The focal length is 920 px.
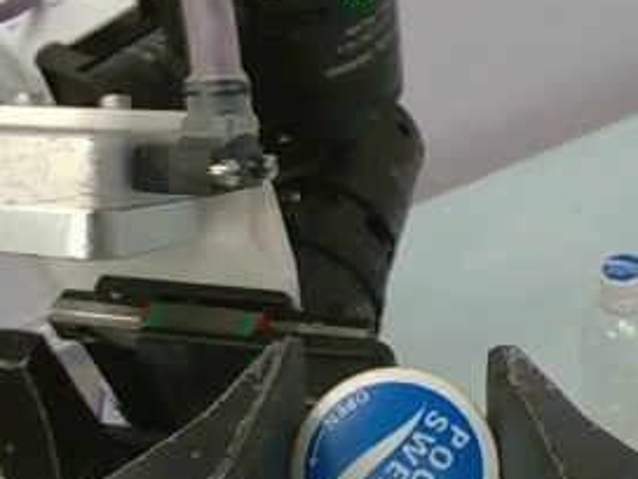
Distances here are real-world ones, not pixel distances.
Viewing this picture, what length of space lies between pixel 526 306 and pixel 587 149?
0.777ft

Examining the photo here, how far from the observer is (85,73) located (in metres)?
0.32

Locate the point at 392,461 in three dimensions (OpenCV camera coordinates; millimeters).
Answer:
(10, 29, 119)

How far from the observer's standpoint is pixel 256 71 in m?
0.23

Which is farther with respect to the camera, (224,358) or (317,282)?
(317,282)

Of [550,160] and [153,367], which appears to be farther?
[550,160]

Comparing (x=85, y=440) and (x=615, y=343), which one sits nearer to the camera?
(x=85, y=440)

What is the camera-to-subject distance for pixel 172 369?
20.9 centimetres

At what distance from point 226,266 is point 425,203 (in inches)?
30.21

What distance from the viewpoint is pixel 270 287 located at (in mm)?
203

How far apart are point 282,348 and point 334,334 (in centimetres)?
5.8

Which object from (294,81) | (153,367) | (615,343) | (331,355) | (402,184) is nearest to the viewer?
(331,355)

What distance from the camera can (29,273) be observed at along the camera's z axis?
945 mm

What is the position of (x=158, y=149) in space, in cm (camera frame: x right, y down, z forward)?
(-2.8, -1.6, 16.4)

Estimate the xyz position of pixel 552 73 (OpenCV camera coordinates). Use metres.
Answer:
(0.255, -0.181, 0.987)

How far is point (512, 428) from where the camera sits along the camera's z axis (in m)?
0.11

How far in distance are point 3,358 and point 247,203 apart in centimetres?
6.8

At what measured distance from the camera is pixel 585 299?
78.8 cm

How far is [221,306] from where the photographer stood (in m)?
0.21

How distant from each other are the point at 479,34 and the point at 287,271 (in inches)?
30.92

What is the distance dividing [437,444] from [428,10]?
832mm

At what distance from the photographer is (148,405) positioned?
232 millimetres

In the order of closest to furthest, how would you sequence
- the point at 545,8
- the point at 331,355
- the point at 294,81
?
the point at 331,355
the point at 294,81
the point at 545,8
